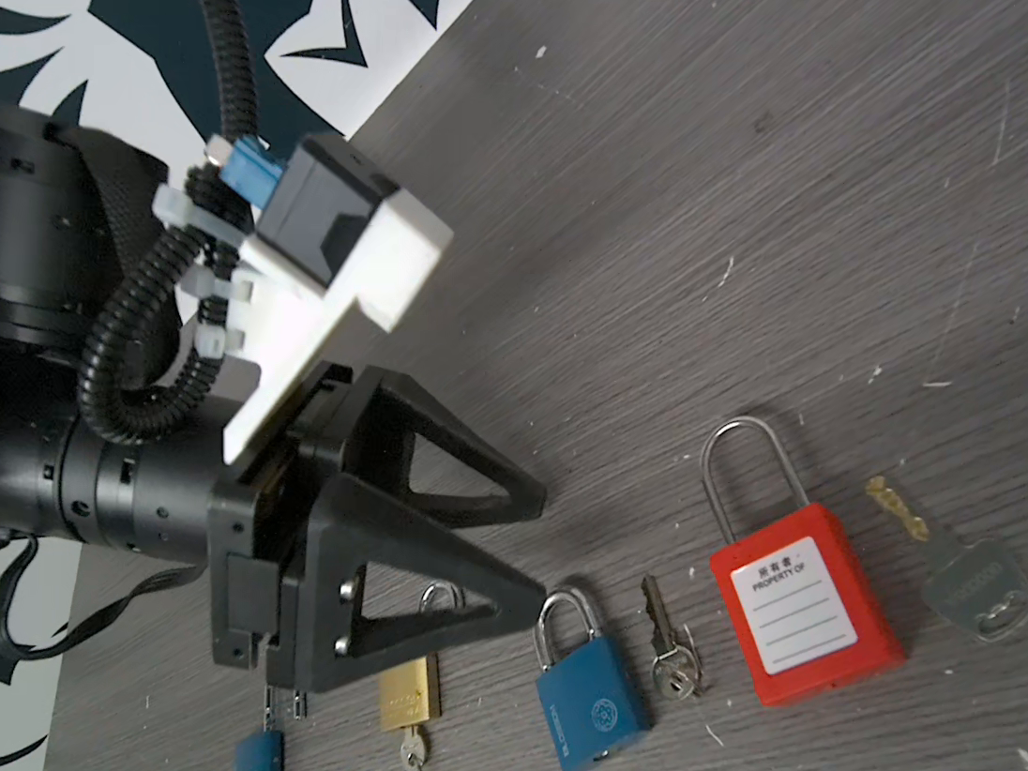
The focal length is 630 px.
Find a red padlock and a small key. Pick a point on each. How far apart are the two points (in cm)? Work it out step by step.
Red padlock: at (807, 615), depth ≈ 18.2 cm
Small key: at (975, 588), depth ≈ 17.2 cm
Gap across the image ≈ 4.3 cm
Depth gap = 18.2 − 17.2 = 1.0 cm
Total distance = √(gap across the image² + depth gap²) = √(4.3² + 1.0²) = 4.4 cm
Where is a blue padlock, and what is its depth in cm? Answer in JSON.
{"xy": [588, 694], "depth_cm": 22.9}
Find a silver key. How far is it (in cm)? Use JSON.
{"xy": [413, 752], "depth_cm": 29.3}
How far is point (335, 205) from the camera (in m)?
0.162
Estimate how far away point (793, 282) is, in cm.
23.3
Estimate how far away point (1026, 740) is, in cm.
15.9
